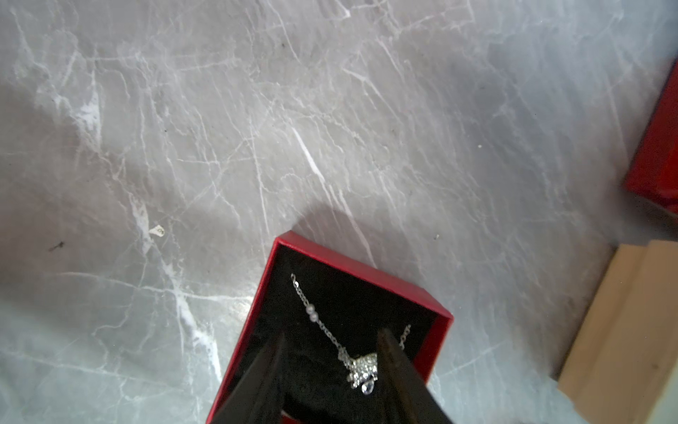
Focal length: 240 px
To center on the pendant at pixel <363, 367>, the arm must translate right.
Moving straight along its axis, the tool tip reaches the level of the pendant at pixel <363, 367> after 0.013 meters.
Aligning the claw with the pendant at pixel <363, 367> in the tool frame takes 0.016 meters right and 0.037 meters down.
